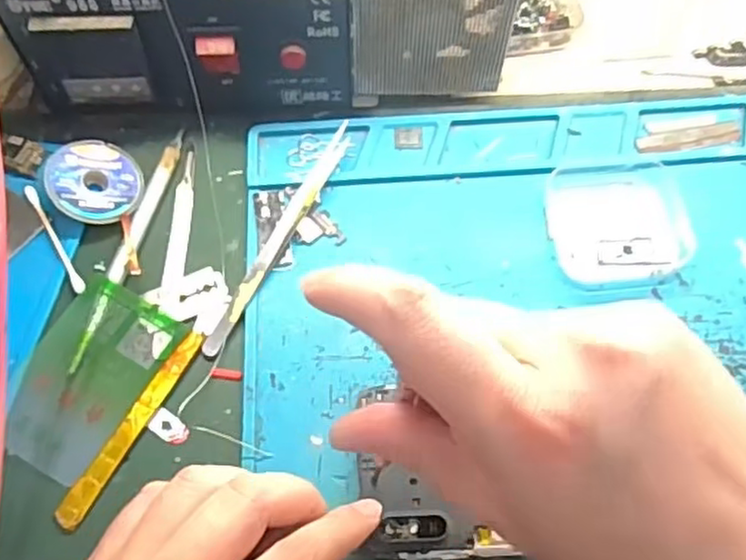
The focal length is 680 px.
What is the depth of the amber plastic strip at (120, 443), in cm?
29.9
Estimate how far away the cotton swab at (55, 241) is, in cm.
33.7
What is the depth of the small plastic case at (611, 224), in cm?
33.5
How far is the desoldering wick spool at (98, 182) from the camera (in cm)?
34.5
